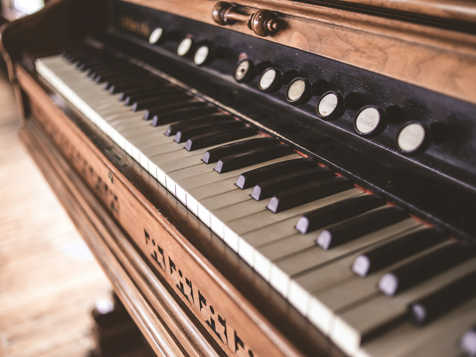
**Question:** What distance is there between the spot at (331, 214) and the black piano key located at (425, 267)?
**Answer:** The actual distance between the spot at (331, 214) and the black piano key located at (425, 267) is close to 0.087 metres.

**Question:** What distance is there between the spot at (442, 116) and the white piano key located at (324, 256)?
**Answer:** The actual distance between the spot at (442, 116) and the white piano key located at (324, 256) is close to 0.158 metres.

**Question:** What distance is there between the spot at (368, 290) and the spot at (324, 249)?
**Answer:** The actual distance between the spot at (368, 290) and the spot at (324, 249) is close to 0.050 metres.

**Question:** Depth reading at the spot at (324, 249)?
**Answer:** The range from the camera to the spot at (324, 249) is 0.410 metres.

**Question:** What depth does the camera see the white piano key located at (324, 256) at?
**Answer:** The photo places the white piano key located at (324, 256) at a depth of 0.403 metres.

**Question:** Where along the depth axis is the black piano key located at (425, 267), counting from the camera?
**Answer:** The distance from the camera to the black piano key located at (425, 267) comes out to 0.383 metres.

